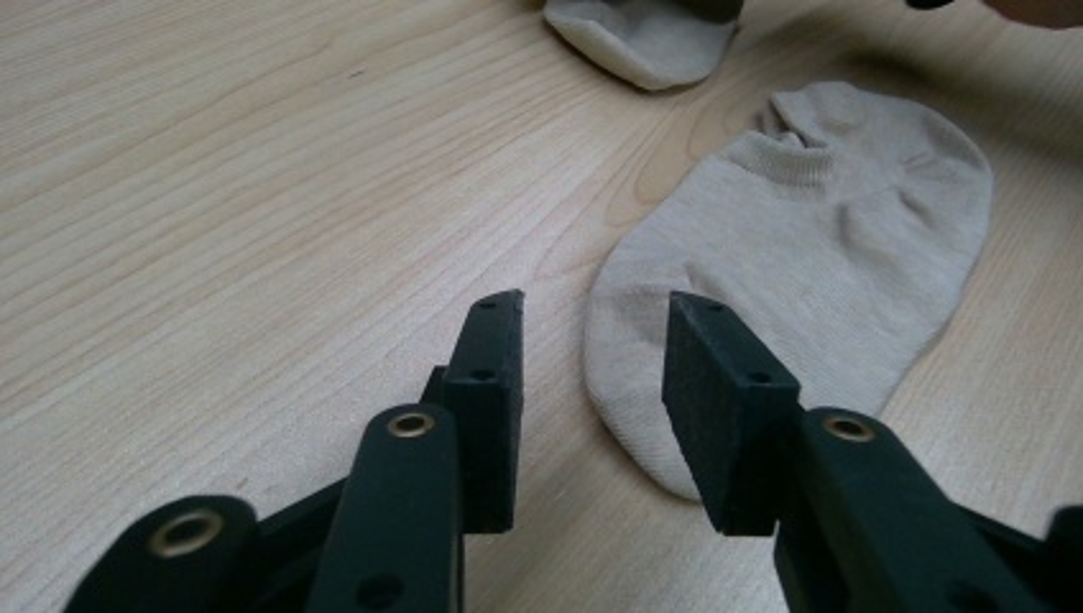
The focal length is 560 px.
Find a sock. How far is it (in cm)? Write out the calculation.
Location: (818, 228)
Edges: (684, 182), (892, 390)
Apparent size = √((892 − 684)² + (390 − 182)²) = 294 px
Physical size ≈ 8.6 cm
Distance = focal length × physical size ÷ apparent size = 560 × 8.6 ÷ 294 = 16.4 cm
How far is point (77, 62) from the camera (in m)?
0.188
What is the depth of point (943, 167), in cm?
19.0
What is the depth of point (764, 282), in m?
0.159
